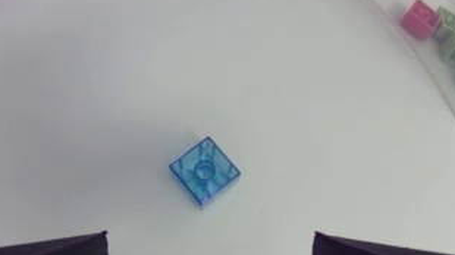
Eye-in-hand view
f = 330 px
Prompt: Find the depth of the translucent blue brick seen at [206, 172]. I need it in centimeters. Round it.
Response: 21 centimeters

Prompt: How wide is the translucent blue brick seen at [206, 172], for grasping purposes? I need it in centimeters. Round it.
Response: 3 centimeters

